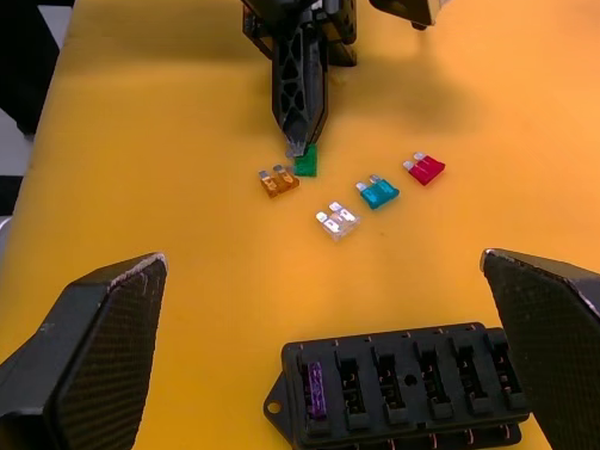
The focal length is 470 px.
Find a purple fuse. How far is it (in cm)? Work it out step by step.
Position in the image: (314, 368)
Endpoints: (315, 363), (318, 418)
Span in the image = sqrt((318 - 315)^2 + (418 - 363)^2) = 55 px
True span ≈ 1.9 cm
Distance = focal length * true span / span in the image = 470 * 1.9 / 55 = 16.2 cm
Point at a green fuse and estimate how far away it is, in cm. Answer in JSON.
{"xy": [305, 162], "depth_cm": 26.0}
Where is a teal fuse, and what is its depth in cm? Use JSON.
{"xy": [381, 192], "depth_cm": 25.0}
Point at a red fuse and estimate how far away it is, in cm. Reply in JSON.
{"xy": [422, 167], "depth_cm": 26.0}
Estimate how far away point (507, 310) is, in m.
0.10
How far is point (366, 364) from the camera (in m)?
0.18
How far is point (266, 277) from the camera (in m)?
0.23
